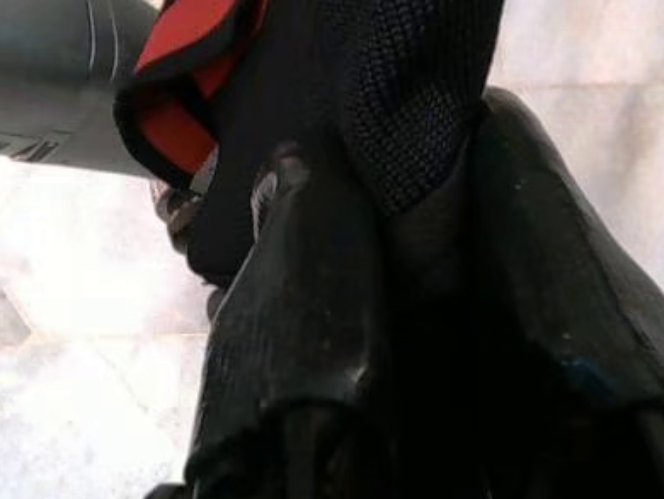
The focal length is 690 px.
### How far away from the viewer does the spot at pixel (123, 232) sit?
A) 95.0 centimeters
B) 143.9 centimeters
A

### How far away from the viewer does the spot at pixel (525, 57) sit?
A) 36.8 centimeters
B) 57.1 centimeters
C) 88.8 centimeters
C

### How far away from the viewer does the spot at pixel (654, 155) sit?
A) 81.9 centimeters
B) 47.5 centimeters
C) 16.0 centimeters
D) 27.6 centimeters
A

